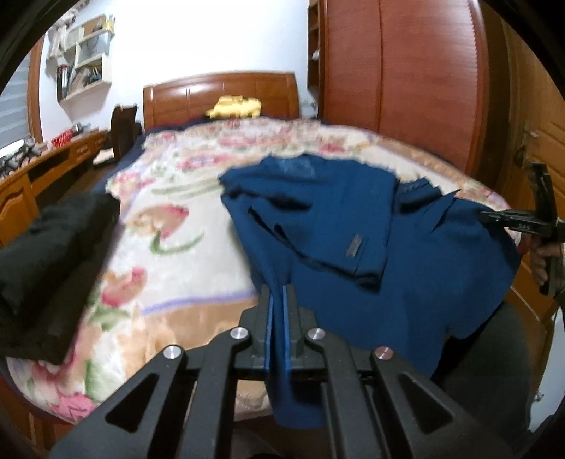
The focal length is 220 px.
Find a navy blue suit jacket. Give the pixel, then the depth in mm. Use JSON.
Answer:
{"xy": [353, 219], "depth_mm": 332}

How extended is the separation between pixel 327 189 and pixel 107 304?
437 mm

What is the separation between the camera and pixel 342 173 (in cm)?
49.1

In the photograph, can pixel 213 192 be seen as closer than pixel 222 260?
No

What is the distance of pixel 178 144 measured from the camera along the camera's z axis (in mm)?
1124

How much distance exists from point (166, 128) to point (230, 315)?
1.79 meters

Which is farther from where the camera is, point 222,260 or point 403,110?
point 403,110

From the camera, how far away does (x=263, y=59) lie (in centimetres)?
161.8

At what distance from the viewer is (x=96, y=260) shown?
0.858 ft

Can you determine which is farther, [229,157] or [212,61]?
[212,61]

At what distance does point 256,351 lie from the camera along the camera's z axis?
7.1cm

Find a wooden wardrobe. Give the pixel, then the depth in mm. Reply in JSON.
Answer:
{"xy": [406, 71], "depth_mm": 791}

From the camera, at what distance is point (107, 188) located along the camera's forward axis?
1.946 ft

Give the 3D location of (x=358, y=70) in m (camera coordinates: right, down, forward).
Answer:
(0.548, -1.161, 1.144)

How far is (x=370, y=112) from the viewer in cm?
119.4

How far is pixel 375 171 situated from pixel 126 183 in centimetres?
80.3

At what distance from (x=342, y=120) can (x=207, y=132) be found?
1.04 meters

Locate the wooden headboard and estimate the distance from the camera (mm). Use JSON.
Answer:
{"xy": [219, 92], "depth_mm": 1606}

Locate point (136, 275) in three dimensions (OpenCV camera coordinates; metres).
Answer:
(-0.210, 0.059, 0.260)

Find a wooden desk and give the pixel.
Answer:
(39, 170)

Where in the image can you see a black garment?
(53, 247)

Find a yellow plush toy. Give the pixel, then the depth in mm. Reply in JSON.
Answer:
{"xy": [235, 106], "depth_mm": 1547}

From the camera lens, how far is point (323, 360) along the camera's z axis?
67mm
